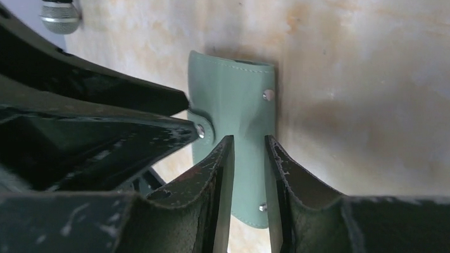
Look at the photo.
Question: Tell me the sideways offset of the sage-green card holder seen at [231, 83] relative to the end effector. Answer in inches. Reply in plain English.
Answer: The arm's lateral step to align the jaws with the sage-green card holder seen at [231, 83] is 0.4 inches to the left.

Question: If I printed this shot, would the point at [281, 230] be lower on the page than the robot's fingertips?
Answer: Yes.

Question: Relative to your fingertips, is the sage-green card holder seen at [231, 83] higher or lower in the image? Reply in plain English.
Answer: The sage-green card holder seen at [231, 83] is higher in the image.

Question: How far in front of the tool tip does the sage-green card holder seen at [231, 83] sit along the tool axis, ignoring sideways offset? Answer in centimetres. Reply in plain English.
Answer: Ignoring sideways offset, the sage-green card holder seen at [231, 83] is ahead of the fingertips along the approach axis by 3.1 centimetres.

